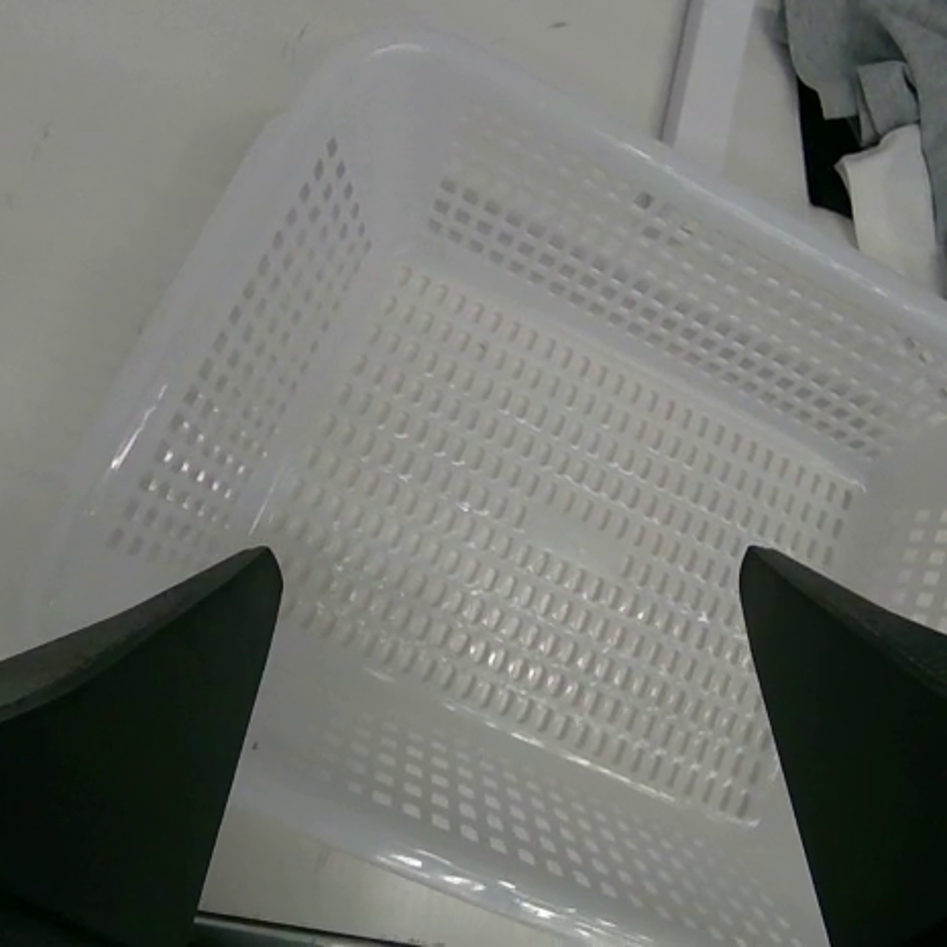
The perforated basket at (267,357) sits 190 millimeters from the gripper's fingertips.
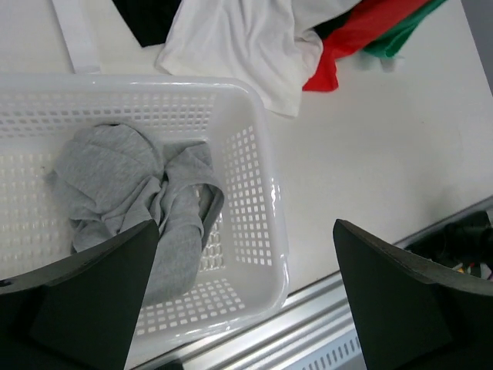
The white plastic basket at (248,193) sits 218 millimeters from the gripper's fingertips.
